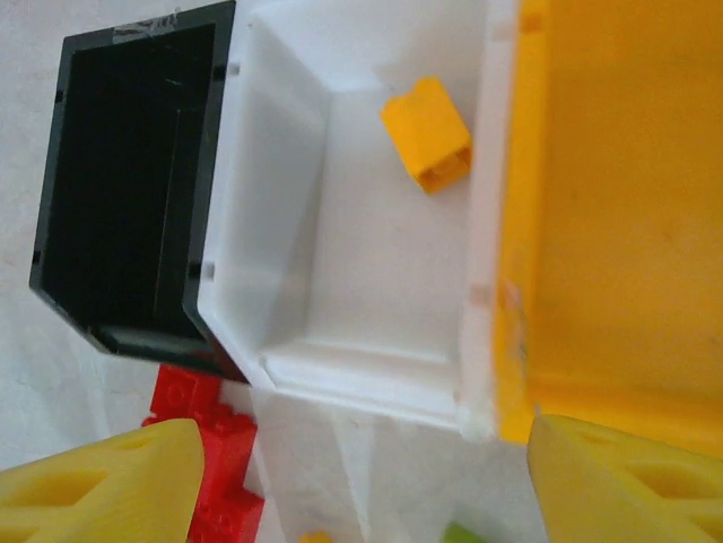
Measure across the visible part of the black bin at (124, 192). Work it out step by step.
Actual size ≈ 18.5 cm
Edge pixels: (129, 24), (136, 357)
Apparent size = √((136 - 129)² + (357 - 24)²) = 333 px
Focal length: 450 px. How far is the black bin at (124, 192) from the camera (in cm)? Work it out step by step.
Distance = focal length · actual size / apparent size = 450 · 18.5 / 333 = 25.0 cm
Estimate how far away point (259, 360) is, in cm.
21.1
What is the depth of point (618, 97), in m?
0.197
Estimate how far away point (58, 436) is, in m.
0.336
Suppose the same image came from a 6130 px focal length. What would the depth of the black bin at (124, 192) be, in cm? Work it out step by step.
Distance = focal length · actual size / apparent size = 6130 · 18.5 / 333 = 340.6 cm
